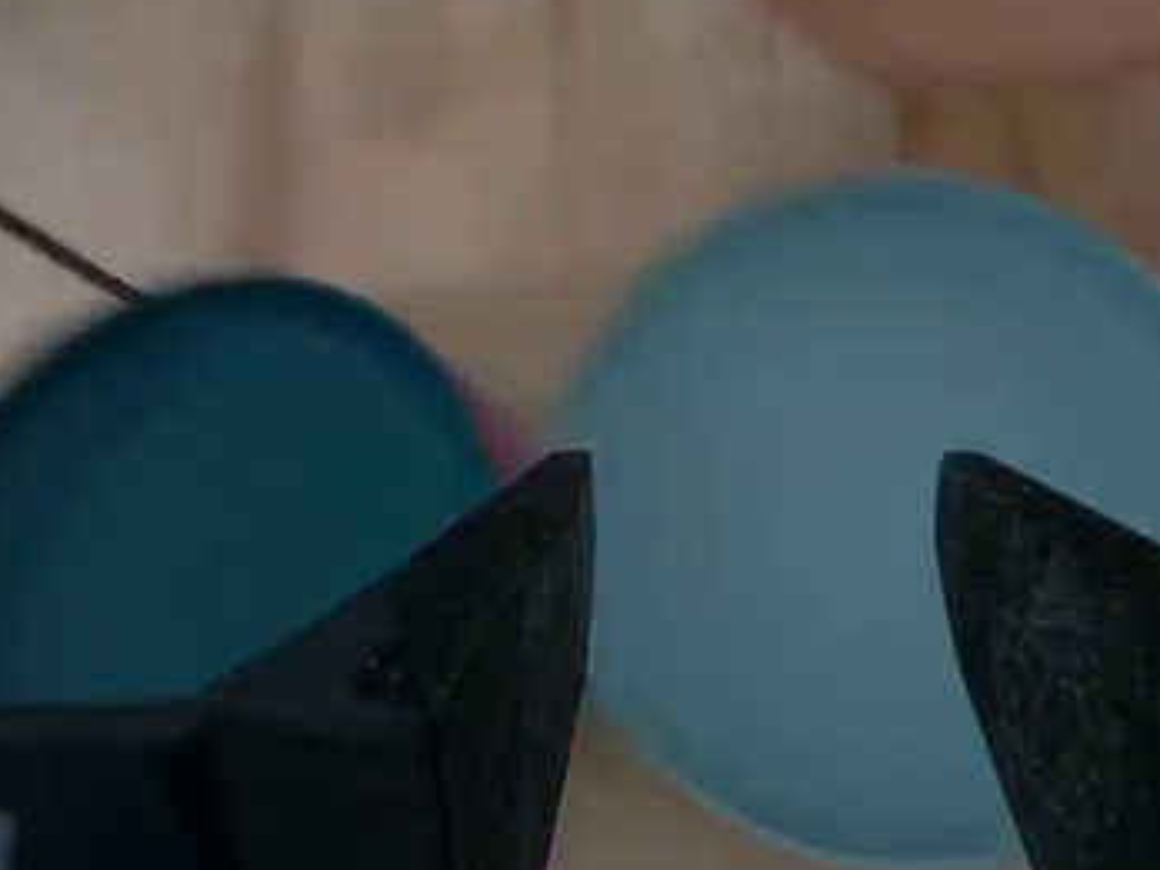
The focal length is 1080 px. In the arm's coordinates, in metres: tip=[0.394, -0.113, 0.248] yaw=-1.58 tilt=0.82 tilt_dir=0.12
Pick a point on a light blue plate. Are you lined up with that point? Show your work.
Light blue plate: at (908, 481)
Where the gripper would land if it went straight down: (833, 729)
Offset right in the picture ~ 0.025 m
Offset up in the picture ~ 0.068 m
Picture right, in the arm's axes = (cos(yaw), sin(yaw)) = (cos(-1.58), sin(-1.58)) = (-0.009, -1.000)
Picture up, in the arm's axes = (-sin(yaw), cos(yaw)) = (1.000, -0.009)
Move = offset right * picture right + offset up * picture up = 0.025 * (-0.009, -1.000) + 0.068 * (1.000, -0.009) = (0.068, -0.026) m
Goal = tip + move = (0.394, -0.113) + (0.068, -0.026) = (0.462, -0.139) m
Distance to move = sqrt(0.068**2 + (-0.026)**2) = 0.073 m
Lined up (within 0.02 m)? 0.073 >= 0.02, so no
